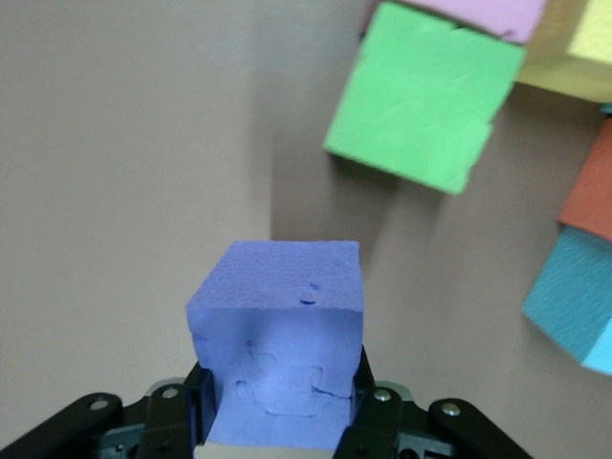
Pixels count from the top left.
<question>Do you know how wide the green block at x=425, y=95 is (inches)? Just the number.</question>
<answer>2.4</answer>
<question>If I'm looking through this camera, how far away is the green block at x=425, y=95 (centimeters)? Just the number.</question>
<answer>14.7</answer>
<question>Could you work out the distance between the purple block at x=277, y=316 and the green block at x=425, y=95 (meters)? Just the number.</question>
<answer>0.103</answer>
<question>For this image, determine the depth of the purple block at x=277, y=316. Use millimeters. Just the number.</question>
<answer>118</answer>
